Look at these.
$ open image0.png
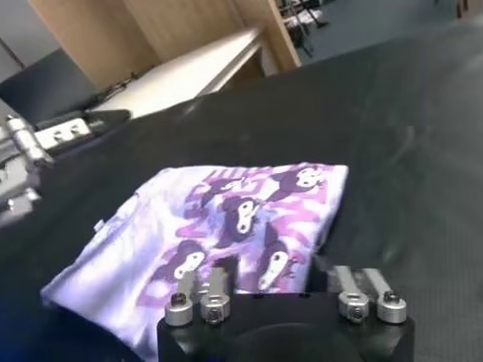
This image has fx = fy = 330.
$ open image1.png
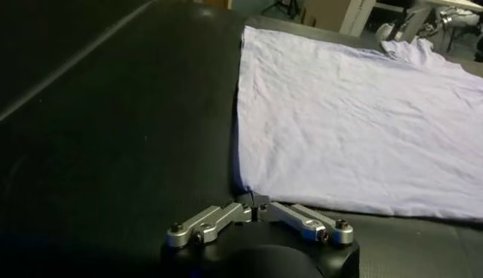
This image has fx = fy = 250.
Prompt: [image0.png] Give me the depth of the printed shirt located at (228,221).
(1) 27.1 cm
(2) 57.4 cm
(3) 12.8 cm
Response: (1) 27.1 cm

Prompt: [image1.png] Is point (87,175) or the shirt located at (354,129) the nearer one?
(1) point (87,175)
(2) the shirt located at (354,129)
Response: (1) point (87,175)

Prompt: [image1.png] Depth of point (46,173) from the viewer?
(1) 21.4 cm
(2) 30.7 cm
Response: (1) 21.4 cm

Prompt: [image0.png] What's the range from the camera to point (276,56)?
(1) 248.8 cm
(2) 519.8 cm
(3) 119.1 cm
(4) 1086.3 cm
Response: (3) 119.1 cm

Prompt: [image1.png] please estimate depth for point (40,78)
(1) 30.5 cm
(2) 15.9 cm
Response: (1) 30.5 cm

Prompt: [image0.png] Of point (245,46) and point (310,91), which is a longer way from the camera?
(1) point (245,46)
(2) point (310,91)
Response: (1) point (245,46)

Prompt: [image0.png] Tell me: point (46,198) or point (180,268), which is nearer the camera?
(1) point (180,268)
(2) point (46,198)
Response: (1) point (180,268)

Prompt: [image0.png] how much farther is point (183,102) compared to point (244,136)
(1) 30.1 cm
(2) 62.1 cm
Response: (1) 30.1 cm

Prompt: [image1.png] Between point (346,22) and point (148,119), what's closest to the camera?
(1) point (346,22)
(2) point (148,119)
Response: (2) point (148,119)

